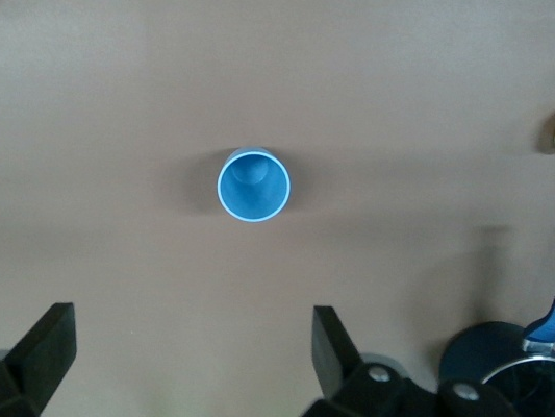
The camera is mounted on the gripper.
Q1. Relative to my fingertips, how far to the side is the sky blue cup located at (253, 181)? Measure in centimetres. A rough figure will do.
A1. right 5

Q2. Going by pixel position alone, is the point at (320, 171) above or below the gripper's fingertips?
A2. above

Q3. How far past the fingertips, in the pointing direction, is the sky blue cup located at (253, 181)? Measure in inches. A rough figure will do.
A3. 15

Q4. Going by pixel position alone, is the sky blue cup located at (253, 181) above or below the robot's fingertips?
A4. above

